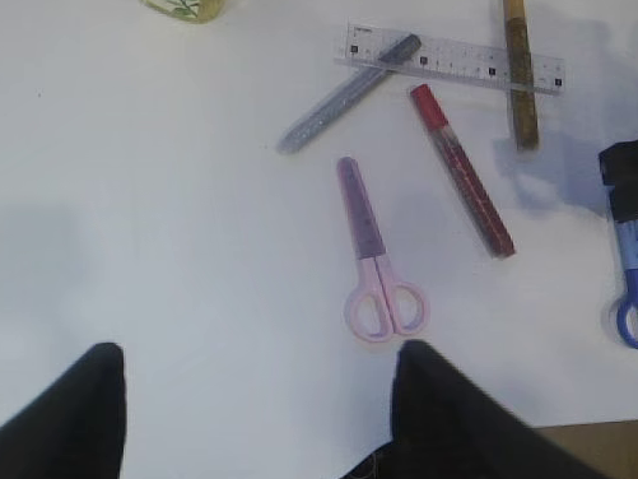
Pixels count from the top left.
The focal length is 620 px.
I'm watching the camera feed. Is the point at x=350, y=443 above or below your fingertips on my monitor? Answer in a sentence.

The point at x=350, y=443 appears below the fingertips in the photo.

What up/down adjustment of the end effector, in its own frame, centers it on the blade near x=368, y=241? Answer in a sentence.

Shift 8.6 cm down.

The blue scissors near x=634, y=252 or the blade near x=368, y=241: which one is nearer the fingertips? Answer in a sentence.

The blade sits closer.

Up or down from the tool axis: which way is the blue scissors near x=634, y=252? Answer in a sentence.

It's down in the gripper's frame.

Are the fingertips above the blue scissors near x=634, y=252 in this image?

No.

